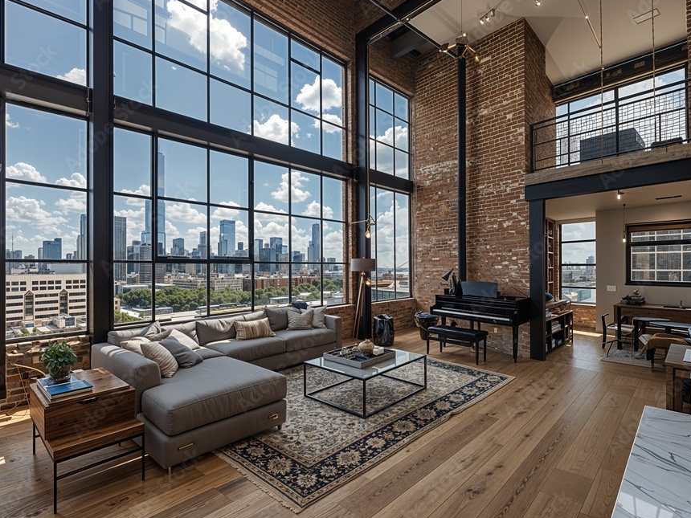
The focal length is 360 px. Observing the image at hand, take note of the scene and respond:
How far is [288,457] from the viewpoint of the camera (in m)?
2.83

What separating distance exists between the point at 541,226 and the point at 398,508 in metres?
5.23

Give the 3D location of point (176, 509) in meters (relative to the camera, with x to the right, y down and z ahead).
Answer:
(-1.06, 1.56, 2.20)

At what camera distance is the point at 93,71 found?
4.02 m

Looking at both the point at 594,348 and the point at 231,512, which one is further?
the point at 594,348

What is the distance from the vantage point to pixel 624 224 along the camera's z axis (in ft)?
25.1

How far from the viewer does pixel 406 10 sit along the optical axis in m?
6.30

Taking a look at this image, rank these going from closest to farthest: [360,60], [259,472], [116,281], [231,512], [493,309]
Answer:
[231,512]
[259,472]
[116,281]
[493,309]
[360,60]

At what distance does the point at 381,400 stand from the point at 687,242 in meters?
6.80

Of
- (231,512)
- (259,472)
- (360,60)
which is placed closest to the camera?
(231,512)

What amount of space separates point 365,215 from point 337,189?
2.61 ft

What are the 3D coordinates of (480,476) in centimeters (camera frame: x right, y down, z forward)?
(96, 156, 267)

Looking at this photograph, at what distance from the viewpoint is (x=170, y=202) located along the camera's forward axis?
480 centimetres

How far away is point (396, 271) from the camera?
26.9ft

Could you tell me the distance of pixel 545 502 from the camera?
2420 mm

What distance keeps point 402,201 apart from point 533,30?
3851 mm

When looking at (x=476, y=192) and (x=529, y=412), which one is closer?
(x=529, y=412)

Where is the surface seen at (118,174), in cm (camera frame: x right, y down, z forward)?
(-281, -104, 434)

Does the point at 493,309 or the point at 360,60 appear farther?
the point at 360,60

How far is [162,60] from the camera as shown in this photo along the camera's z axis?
4745mm

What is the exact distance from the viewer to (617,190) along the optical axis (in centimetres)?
555

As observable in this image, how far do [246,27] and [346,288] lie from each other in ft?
15.9

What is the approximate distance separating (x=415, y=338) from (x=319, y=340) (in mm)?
2586
